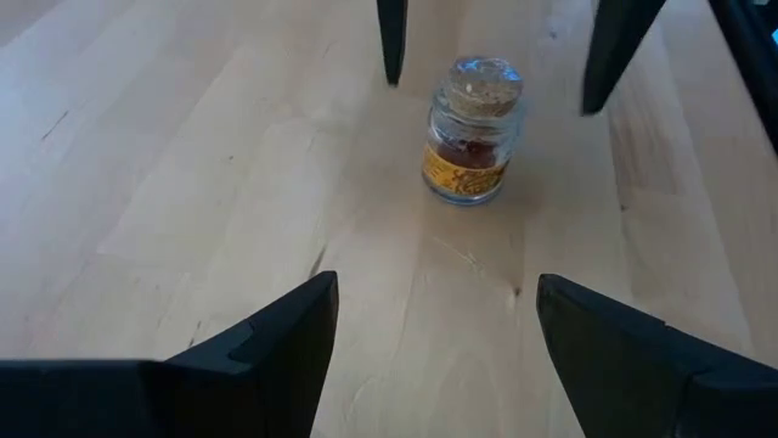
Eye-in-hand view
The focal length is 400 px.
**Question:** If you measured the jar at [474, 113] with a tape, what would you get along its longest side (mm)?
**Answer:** around 64 millimetres

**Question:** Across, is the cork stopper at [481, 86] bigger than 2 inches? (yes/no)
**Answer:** no

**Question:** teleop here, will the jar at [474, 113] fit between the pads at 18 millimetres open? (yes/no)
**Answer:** no

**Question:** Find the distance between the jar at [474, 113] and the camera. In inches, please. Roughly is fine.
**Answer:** Roughly 6 inches from the viewpoint.

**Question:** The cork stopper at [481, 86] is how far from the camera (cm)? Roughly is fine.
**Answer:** Roughly 15 centimetres from the viewpoint.

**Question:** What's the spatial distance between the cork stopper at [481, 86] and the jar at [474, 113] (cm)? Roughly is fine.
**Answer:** They're about 1 centimetre apart.

